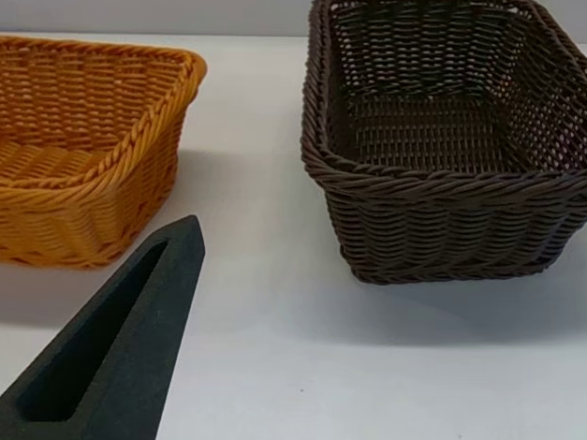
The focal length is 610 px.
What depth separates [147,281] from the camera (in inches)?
4.17

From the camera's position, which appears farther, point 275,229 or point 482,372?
point 275,229

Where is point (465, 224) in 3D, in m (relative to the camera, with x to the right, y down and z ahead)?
(0.098, 0.002, 0.334)

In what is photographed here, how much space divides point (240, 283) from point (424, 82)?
0.291m

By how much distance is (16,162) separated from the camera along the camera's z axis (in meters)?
0.529

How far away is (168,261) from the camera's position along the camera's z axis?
0.360 feet

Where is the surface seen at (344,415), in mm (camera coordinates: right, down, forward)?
(27, 101, 308)

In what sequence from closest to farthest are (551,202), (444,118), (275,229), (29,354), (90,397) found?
1. (90,397)
2. (551,202)
3. (29,354)
4. (275,229)
5. (444,118)

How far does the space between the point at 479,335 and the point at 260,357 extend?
0.128 meters

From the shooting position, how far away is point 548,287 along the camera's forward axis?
0.368 metres

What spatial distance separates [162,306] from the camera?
105 millimetres

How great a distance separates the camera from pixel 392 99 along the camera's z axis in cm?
58.0

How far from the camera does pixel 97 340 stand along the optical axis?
96mm

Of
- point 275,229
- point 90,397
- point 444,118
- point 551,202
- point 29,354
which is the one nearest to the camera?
point 90,397

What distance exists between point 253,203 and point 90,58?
170 millimetres

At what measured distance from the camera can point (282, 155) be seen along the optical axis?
0.519 meters

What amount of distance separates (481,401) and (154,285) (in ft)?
0.822

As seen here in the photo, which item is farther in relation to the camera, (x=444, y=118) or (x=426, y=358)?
(x=444, y=118)

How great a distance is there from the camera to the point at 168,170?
1.535ft

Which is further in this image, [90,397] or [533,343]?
[533,343]

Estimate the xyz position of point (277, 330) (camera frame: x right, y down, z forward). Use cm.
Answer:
(-0.9, 6.6, 36.0)

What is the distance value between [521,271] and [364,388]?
133mm

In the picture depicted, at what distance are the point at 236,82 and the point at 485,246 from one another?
0.374 m
